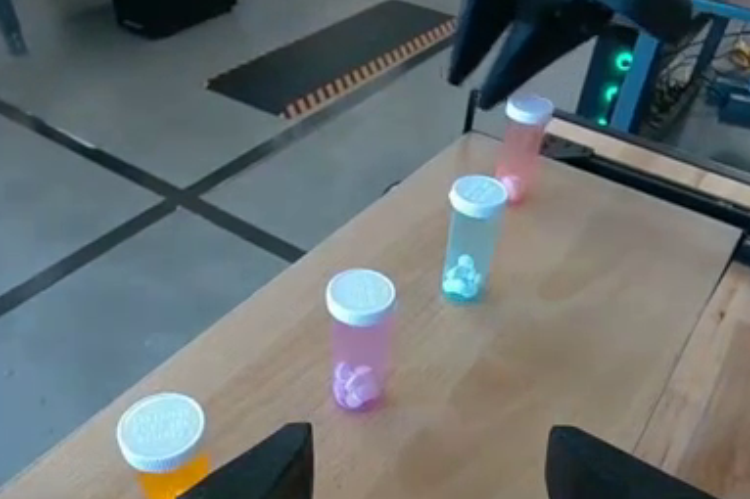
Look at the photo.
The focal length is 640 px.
[request] How far to go forward till I'm level with the orange bottle near <161, 449>? Roughly is fine.
[reply] About 70 millimeters
[request] With a tolerance of 50 millimeters, is the gripper pointed at the orange bottle near <161, 449>?
[reply] No
